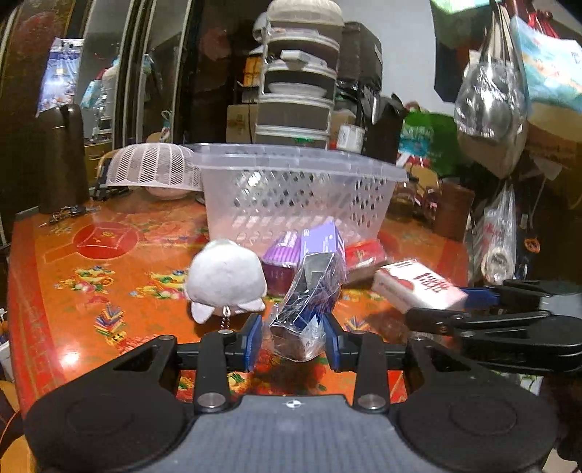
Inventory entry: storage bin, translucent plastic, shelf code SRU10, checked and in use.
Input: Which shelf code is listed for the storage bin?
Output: SRU10
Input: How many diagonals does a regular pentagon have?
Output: Five diagonals
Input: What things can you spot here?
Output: I can see a black gripper, a patterned orange table, a clear-wrapped pack, purple and red packages, a white rounded object, a translucent bin, stacked containers and hanging plastic bags.
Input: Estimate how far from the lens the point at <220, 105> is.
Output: Approximately 134.3 centimeters.
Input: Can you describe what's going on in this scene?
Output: A black gripper reaches over a glossy orange table with a floral pattern, where a shiny wrapped pack sits near its fingers. Behind it are a white rounded object, some colourful packages and a large translucent bin. Further back there are stacked containers, hanging bags and a beaded fringe.
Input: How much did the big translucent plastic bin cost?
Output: The photo doesn't show what the bin cost, so I can't tell.
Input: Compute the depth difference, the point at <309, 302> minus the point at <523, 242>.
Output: Something like -44.7 centimeters.
